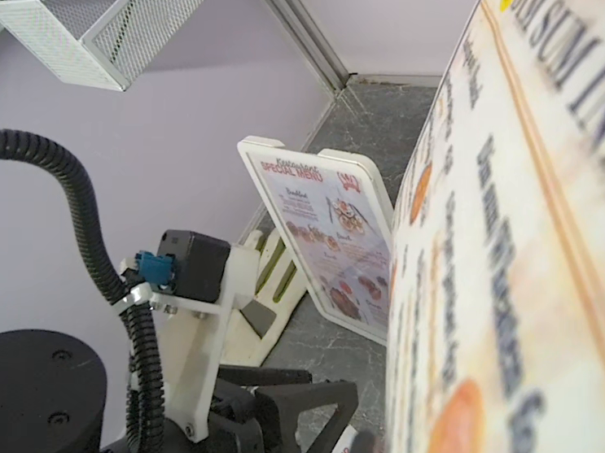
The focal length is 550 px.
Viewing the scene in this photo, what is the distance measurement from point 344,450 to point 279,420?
0.856 ft

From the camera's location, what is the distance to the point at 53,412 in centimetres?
20.5

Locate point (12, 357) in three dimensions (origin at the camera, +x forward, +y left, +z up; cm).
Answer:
(21.7, 10.0, -4.1)

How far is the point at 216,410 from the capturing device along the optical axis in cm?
29.0

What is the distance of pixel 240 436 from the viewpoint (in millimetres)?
272

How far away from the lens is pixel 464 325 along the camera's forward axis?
0.258 ft

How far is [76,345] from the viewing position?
0.228 m

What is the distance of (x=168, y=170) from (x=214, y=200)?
3.08 inches

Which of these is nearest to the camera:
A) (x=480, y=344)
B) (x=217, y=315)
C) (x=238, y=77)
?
(x=480, y=344)

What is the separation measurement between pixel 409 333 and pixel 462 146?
0.119ft

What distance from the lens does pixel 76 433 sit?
200 millimetres

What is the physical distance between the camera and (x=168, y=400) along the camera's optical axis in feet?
0.958

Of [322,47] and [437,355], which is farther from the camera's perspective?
[322,47]

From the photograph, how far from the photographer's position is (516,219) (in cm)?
7.5

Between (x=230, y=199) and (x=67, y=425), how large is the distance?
61.0 centimetres

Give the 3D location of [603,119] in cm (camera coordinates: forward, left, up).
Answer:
(6.6, -4.0, 1.3)

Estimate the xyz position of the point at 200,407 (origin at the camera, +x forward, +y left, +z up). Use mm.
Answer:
(283, 46, -79)

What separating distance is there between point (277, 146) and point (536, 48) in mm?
378

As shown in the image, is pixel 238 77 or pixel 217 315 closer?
pixel 217 315

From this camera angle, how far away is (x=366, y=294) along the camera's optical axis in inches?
20.05

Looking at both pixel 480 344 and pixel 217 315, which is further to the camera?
pixel 217 315

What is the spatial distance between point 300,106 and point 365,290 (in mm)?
427

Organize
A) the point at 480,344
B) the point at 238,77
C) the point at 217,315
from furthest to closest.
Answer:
1. the point at 238,77
2. the point at 217,315
3. the point at 480,344
